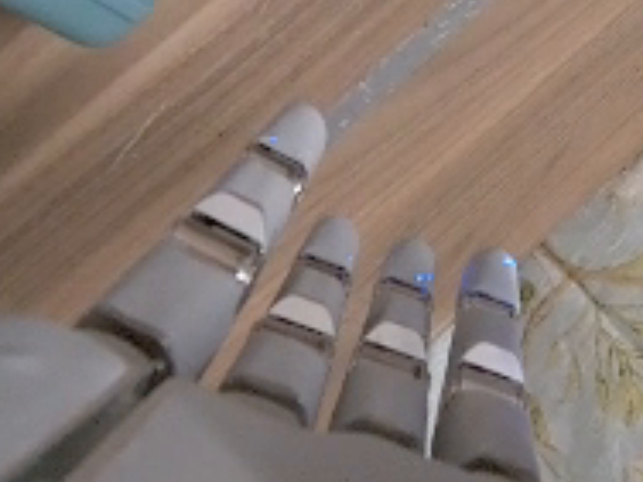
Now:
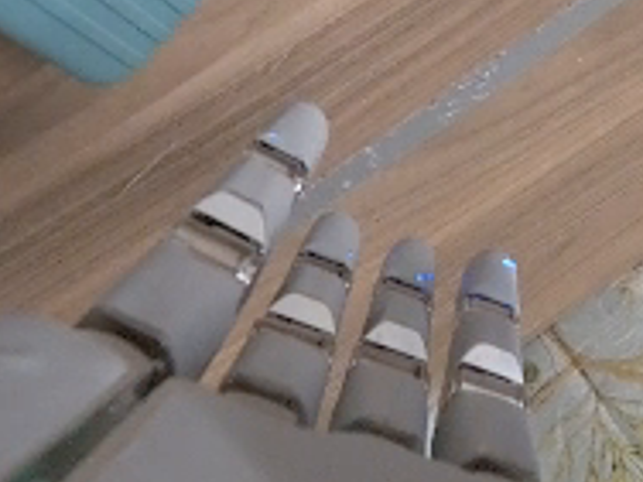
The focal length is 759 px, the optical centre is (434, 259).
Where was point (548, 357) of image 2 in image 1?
[543, 274]
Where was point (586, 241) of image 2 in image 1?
[574, 151]
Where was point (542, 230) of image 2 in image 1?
[535, 146]
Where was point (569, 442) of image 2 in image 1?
[574, 355]
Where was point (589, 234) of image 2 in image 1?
[577, 143]
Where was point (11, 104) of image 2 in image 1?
out of view
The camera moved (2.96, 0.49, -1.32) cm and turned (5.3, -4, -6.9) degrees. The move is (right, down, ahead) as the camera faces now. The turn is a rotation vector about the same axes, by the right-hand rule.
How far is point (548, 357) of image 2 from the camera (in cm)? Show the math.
Same point in image 1: (543, 274)
Lens distortion: small, but non-square pixels can throw off triangulation
Depth by eye ≈ 56.8 cm
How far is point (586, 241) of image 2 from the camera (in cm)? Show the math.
Same point in image 1: (574, 151)
Lens distortion: small, but non-square pixels can throw off triangulation
Depth by eye ≈ 51.4 cm
